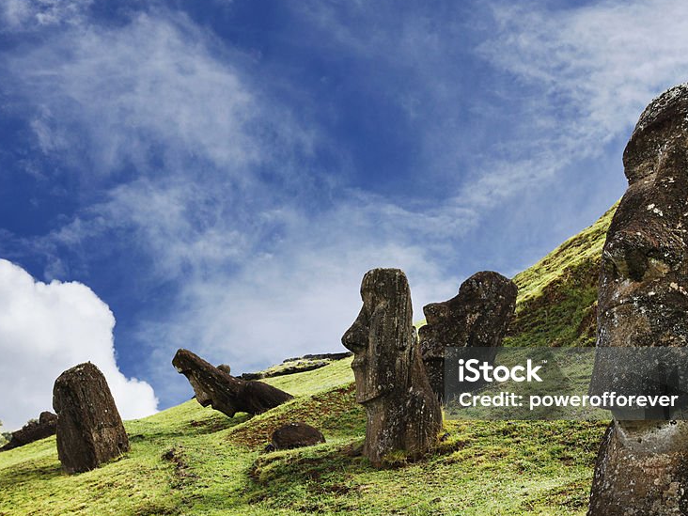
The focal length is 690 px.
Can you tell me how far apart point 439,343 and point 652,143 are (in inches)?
718

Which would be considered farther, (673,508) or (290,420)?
(290,420)

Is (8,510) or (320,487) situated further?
(8,510)

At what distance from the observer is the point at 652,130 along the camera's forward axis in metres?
10.8

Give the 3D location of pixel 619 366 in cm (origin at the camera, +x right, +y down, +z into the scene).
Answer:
(362, 142, 894)

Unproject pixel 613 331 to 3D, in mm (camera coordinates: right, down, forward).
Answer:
(3651, 997, 9245)

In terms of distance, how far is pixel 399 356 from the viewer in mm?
19539

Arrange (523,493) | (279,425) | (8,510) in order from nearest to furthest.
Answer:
(523,493) < (8,510) < (279,425)

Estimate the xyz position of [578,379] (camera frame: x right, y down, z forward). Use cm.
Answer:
(779, 404, 2262)

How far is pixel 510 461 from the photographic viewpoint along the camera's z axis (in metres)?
17.3

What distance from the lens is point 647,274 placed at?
9.14m

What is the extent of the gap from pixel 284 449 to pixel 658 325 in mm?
16494

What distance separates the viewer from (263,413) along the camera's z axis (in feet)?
109

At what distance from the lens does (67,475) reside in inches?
1045

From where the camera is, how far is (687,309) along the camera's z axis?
8848mm

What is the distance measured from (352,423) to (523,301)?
14821mm

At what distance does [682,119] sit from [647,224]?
2.20 m

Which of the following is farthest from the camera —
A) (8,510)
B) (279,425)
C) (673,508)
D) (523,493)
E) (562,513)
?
(279,425)

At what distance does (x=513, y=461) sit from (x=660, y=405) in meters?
9.11

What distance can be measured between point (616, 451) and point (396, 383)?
10808 mm

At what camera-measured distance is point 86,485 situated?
24.2 m

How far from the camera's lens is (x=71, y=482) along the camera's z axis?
24941 mm

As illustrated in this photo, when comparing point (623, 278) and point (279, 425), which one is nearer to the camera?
point (623, 278)
